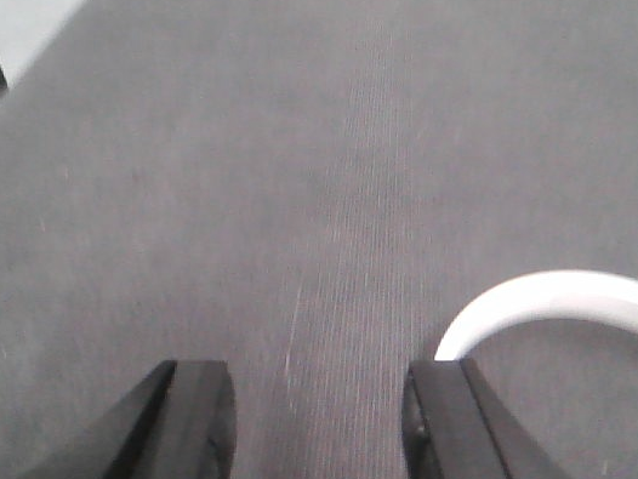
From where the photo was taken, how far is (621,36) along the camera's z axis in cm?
50.2

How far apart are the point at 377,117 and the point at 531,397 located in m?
0.214

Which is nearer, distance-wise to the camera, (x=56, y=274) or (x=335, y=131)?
(x=56, y=274)

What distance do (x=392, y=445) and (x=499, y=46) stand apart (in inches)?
13.70

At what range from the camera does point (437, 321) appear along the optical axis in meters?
0.304

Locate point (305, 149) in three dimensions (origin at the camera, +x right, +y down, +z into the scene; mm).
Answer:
(-9, -58, 387)

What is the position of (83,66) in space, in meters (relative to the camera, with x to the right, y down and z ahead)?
(-0.175, -0.129, 0.442)

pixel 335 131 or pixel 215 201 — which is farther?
pixel 335 131

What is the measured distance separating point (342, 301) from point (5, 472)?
166 mm

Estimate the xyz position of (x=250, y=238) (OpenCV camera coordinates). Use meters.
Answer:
(-0.039, -0.001, 0.335)

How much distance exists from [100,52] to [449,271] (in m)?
0.313

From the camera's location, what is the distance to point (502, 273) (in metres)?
0.327

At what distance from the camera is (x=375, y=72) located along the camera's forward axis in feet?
1.474

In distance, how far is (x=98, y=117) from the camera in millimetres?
403

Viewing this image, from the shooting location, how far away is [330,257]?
0.328 metres

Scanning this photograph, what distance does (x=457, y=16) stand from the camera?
0.511 metres

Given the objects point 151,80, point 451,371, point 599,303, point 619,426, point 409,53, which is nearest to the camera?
point 451,371

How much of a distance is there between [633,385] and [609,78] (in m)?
0.268

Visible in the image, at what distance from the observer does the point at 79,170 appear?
14.44 inches

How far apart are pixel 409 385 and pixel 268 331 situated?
8.01 inches

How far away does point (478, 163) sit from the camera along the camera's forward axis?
386 millimetres

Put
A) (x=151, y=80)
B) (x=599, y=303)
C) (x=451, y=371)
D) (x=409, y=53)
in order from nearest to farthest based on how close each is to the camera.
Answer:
(x=451, y=371), (x=599, y=303), (x=151, y=80), (x=409, y=53)
